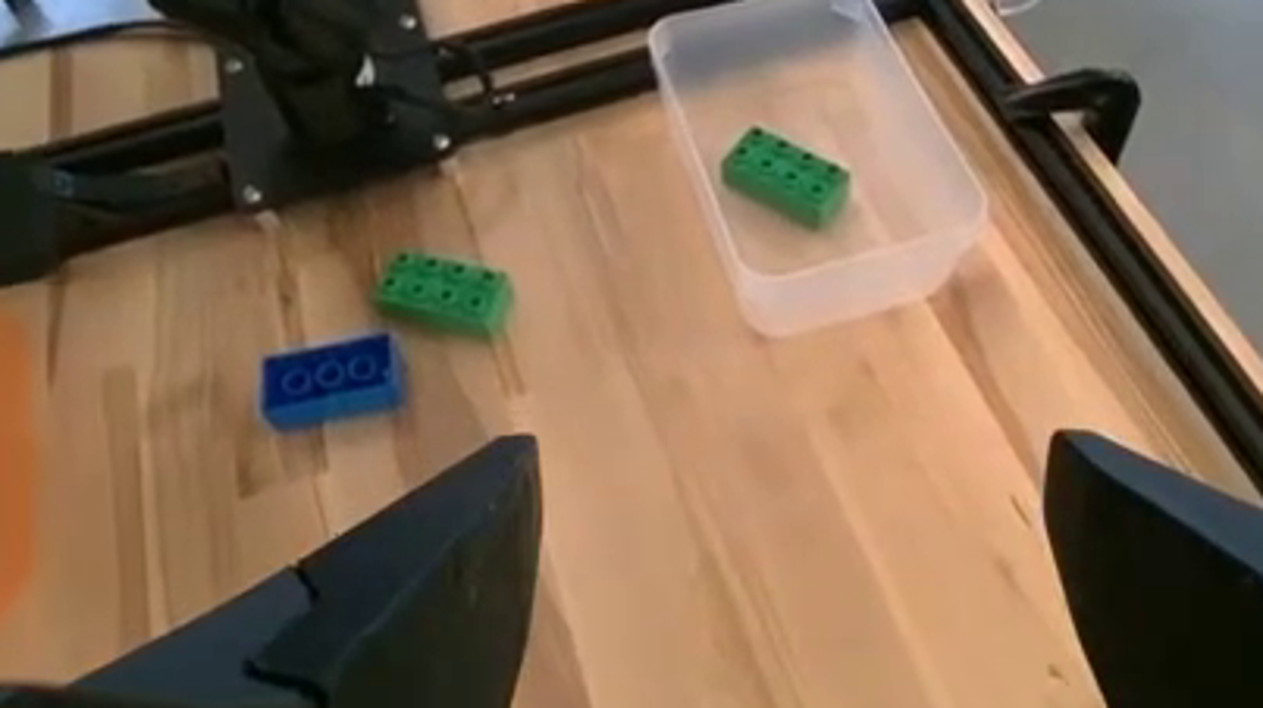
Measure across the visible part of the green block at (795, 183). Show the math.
Physical span ≈ 6.8 cm
Endpoints: (732, 151), (841, 206)
Span in pixels = √((841 - 732)² + (206 - 151)²) = 122 px
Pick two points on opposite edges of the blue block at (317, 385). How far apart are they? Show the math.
Physical span ≈ 7.1 cm
Endpoints: (261, 397), (403, 368)
Span in pixels = √((403 - 261)² + (397 - 368)²) = 145 px
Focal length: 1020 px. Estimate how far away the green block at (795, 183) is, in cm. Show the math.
Depth = focal length · physical span / span in pixels = 1020 · 6.8 / 122 = 56.9 cm
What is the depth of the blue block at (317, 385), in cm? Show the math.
Depth = focal length · physical span / span in pixels = 1020 · 7.1 / 145 = 49.9 cm
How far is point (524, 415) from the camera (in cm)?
50.7
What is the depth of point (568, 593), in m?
0.457
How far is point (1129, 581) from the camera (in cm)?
8.8
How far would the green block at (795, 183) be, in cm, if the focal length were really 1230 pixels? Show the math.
Depth = focal length · physical span / span in pixels = 1230 · 6.8 / 122 = 68.6 cm
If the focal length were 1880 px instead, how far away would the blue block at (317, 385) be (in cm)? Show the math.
Depth = focal length · physical span / span in pixels = 1880 · 7.1 / 145 = 92.1 cm
